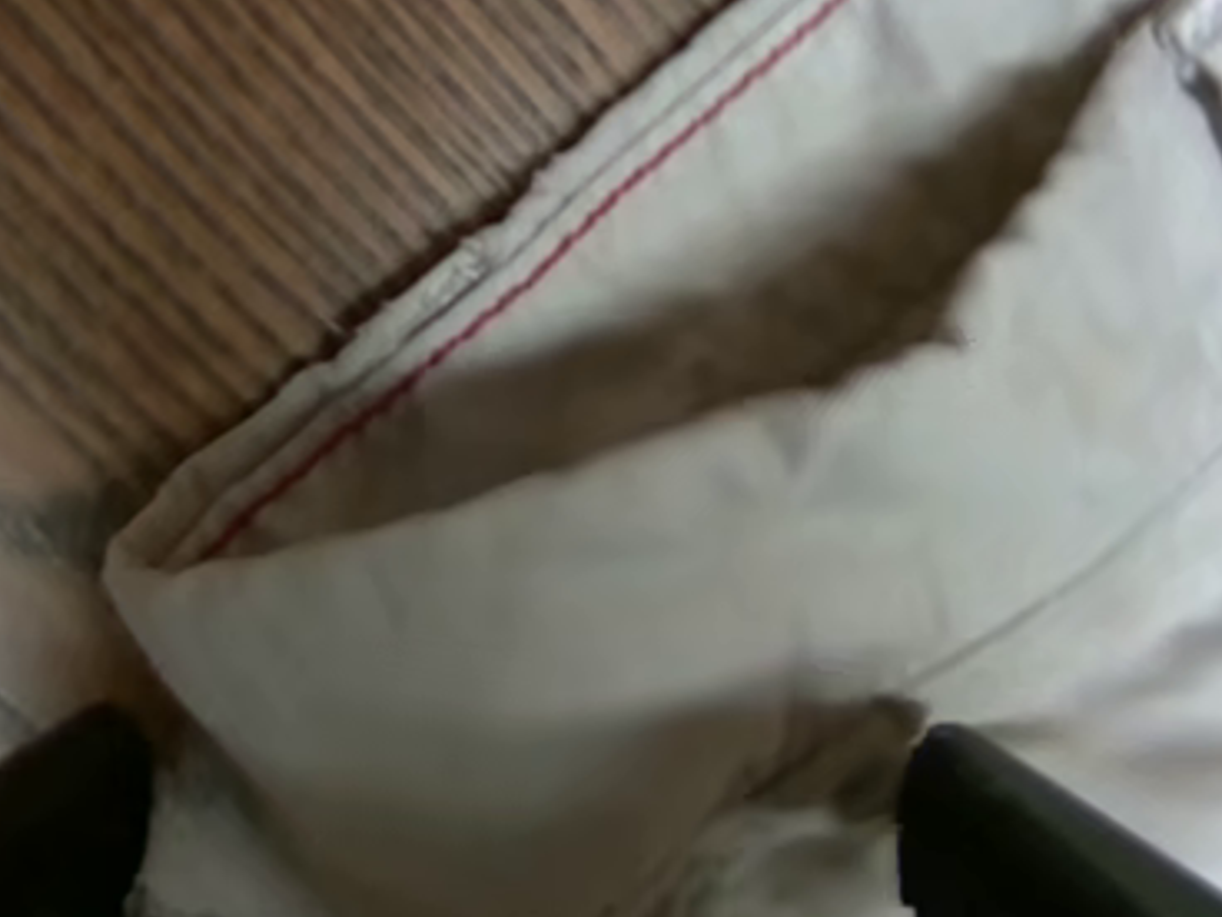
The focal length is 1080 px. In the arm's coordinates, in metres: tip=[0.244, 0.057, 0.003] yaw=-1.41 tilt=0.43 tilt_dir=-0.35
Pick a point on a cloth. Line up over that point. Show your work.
Cloth: pixel (1124, 483)
Where the gripper would land: (511, 742)
Gap right in the picture ≈ 0.065 m
Gap up in the picture ≈ 0.023 m
Picture right, in the arm's axes = (cos(yaw), sin(yaw)) = (cos(-1.41), sin(-1.41)) = (0.160, -0.987)
Picture up, in the arm's axes = (-sin(yaw), cos(yaw)) = (0.987, 0.160)
Move = gap right * picture right + gap up * picture up = 0.065 * (0.160, -0.987) + 0.023 * (0.987, 0.160) = (0.033, -0.060) m
New position = tip + move = (0.244, 0.057) + (0.033, -0.060) = (0.277, -0.003) m
Length of the move = sqrt(0.033^2 + (-0.060)^2) = 0.068 m
Lined up before the move (within 0.02 m)? 0.068 >= 0.02, so no
